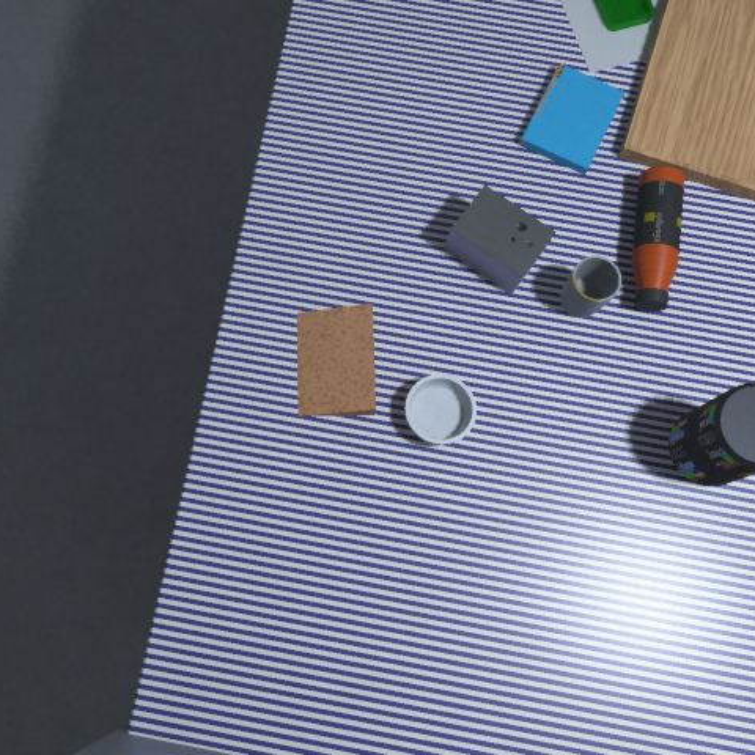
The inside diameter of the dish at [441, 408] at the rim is 5.9 cm.
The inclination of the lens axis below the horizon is 75°.
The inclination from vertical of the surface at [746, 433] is 90°.
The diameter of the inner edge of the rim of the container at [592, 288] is 4.1 cm.
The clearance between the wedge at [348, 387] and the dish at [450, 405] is 2.8 cm.
